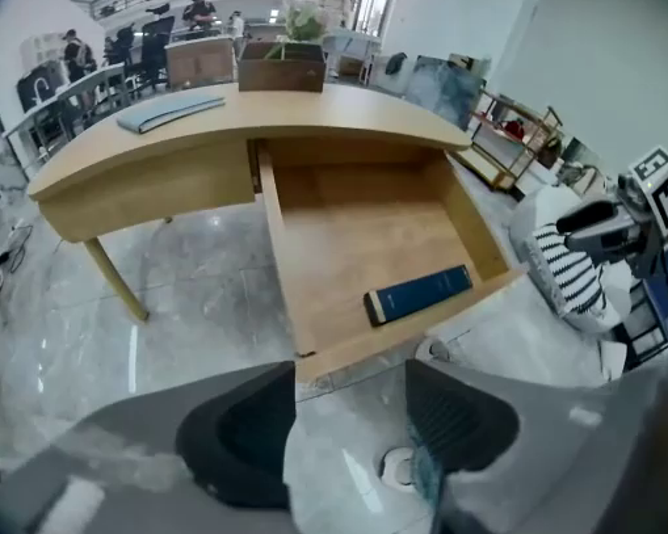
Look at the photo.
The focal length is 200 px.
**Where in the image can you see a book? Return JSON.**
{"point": [420, 291]}

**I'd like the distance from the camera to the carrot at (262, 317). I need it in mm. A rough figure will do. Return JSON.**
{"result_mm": null}

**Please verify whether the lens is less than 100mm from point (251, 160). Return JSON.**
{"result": false}

